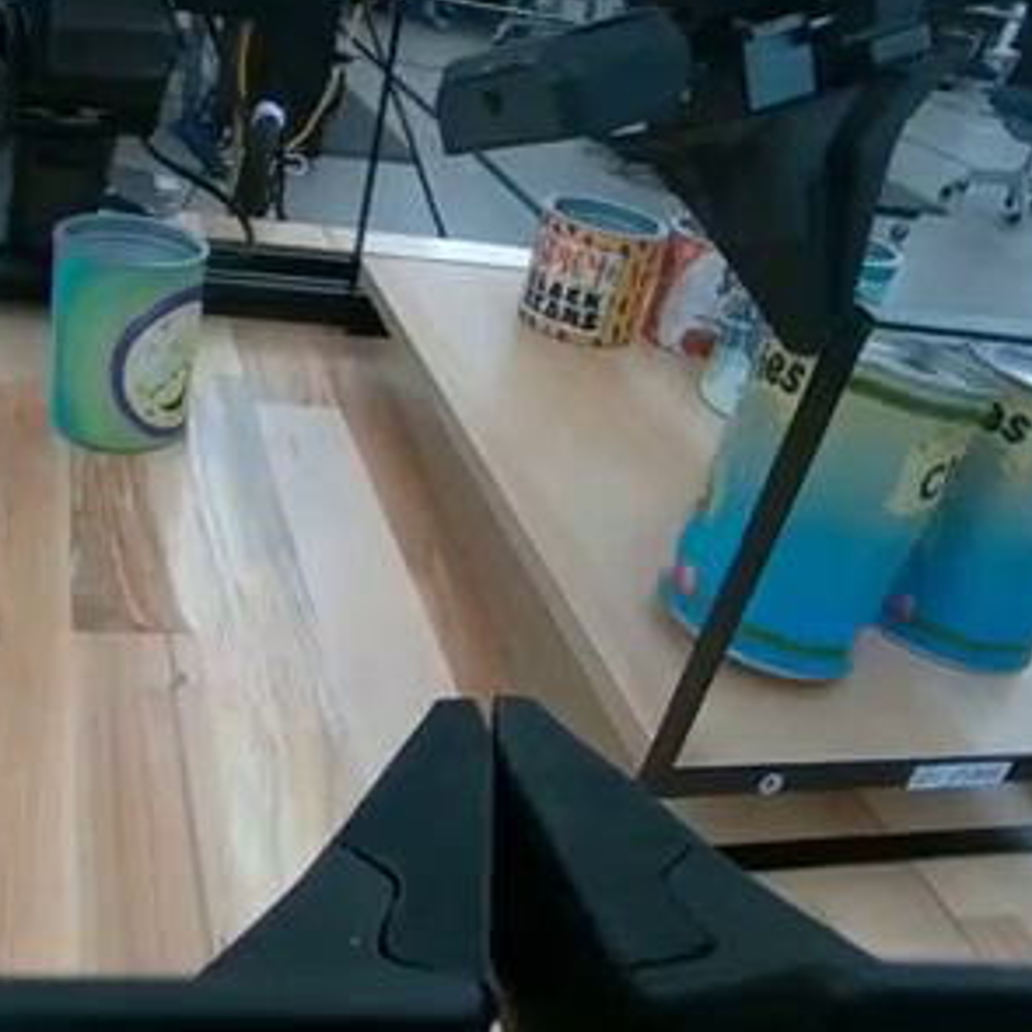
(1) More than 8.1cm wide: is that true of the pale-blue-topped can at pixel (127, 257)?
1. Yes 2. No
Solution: 2
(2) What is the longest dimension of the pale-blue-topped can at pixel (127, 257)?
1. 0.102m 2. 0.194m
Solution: 1
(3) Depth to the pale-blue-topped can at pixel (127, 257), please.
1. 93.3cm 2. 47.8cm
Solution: 2
